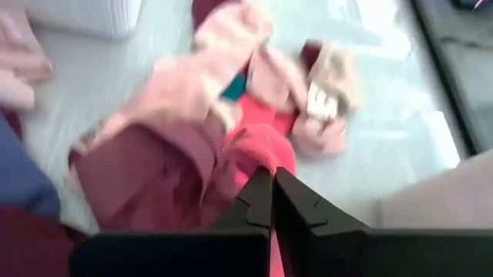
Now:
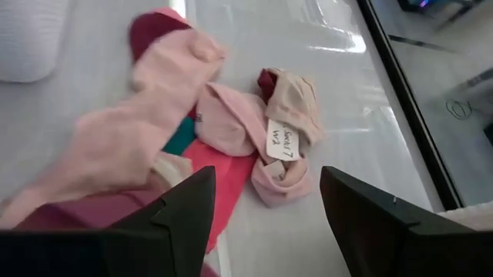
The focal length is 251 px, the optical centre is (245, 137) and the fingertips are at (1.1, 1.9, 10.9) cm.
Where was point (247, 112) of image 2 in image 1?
[291, 76]
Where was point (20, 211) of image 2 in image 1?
[114, 128]
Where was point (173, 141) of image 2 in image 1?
[228, 91]
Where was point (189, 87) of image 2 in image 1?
[241, 50]
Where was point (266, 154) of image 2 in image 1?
[308, 110]
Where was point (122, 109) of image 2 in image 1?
[188, 62]
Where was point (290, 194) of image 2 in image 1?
[327, 147]
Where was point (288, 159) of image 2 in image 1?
[326, 118]
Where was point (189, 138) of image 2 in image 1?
[241, 91]
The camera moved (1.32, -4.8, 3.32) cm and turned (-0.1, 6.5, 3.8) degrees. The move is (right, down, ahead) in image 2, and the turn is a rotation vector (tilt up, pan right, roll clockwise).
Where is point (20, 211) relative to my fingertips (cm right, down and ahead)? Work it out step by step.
In image 1: (114, 128)
Lens distortion: small
With the camera's turn undone = (114, 128) rotated by (0.1, -6.5, -3.8) degrees = (75, 137)
Parallax in y = 137 − 211 = -74 px
Pixels from centre = 137 − 137 = 0 px
Depth = (focal length × move down − pixels from centre × move ahead) / parallax = (251 × (-4.8) − 0 × 3.32) / (-74) = (-1204.8 − 0) / (-74) = -1204.8 / (-74) = 16.3 cm
Right of the camera ≈ -14.8 cm
Down from the camera ≈ 4.8 cm
Offset = (right, down, depth) − fingertips = (-14.8, 4.8, 16.3) − (1.1, 1.9, 10.9) = (-15.9, 2.9, 5.4) cm
If I closed now, would that point be between the fingertips? no
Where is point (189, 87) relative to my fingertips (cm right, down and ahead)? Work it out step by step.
In image 1: (241, 50)
Lens distortion: small
With the camera's turn undone = (241, 50) rotated by (0.1, -6.5, -3.8) degrees = (206, 50)
Parallax in y = 50 − 87 = -37 px
Pixels from centre = 50 − 137 = -87 px
Depth = (focal length × move down − pixels from centre × move ahead) / parallax = (251 × (-4.8) − (-87) × 3.32) / (-37) = (-1204.8 − (-288.84)) / (-37) = -915.96 / (-37) = 24.8 cm
Right of the camera = (x − centre x) × depth / focal length = (189 − 245) × 24.8 / 251 = -5.5 cm
Down from the camera = (y − centre y) × depth / focal length = (87 − 137) × 24.8 / 251 = -4.9 cm
Offset = (right, down, depth) − fingertips = (-5.5, -4.9, 24.8) − (1.1, 1.9, 10.9) = (-6.6, -6.8, 13.9) cm
If I closed now, would that point be between the fingertips? no
